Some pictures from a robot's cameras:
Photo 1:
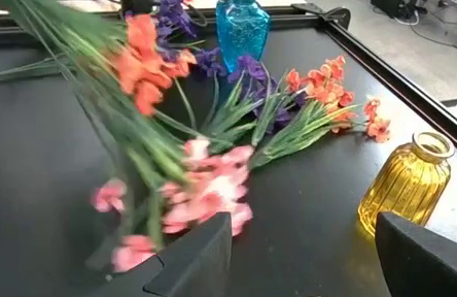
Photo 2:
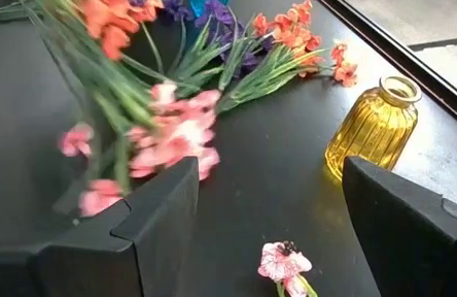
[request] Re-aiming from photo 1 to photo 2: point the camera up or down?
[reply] Down.
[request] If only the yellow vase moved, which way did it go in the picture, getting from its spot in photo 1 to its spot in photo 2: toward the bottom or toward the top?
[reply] Toward the top.
